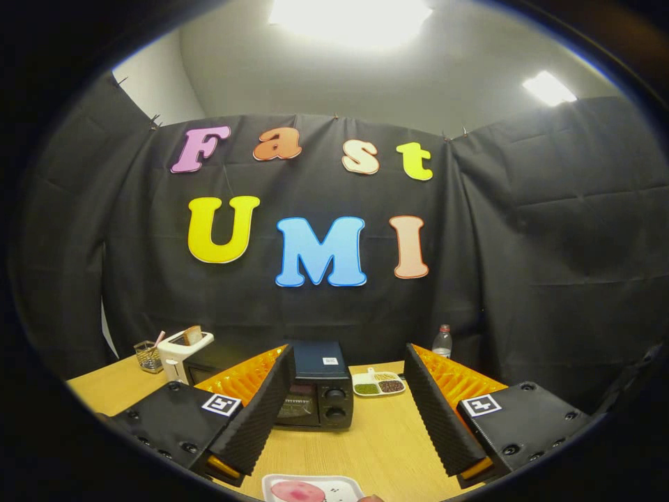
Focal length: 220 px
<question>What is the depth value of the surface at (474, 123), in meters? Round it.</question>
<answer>0.97 m</answer>
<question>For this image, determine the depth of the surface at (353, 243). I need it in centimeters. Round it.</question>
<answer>89 cm</answer>
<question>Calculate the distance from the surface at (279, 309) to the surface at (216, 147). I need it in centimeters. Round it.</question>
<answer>90 cm</answer>
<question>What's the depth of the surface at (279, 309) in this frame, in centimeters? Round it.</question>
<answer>80 cm</answer>
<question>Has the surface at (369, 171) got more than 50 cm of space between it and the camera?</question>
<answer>yes</answer>
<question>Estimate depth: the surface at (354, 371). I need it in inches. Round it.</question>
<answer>27 in</answer>
